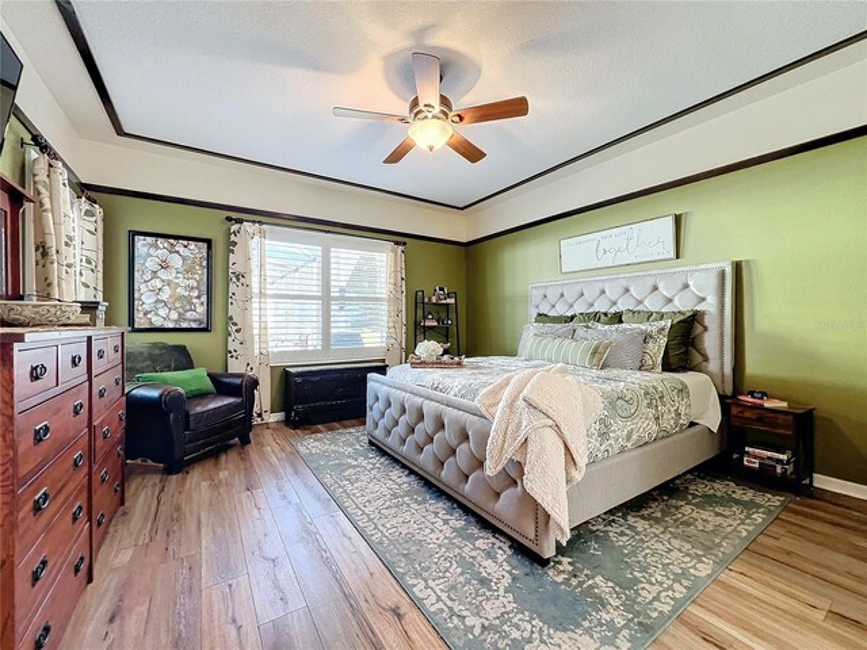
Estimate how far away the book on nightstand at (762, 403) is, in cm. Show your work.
Edge pixels: (737, 399), (788, 405)
Real size ~ 36.8 cm
Size in pixels = sqrt((788 - 737)**2 + (405 - 399)**2) = 51 px
Focal length ~ 370 px
Distance from the camera = focal length * real size / size in pixels = 370 * 36.8 / 51 = 267.0 cm
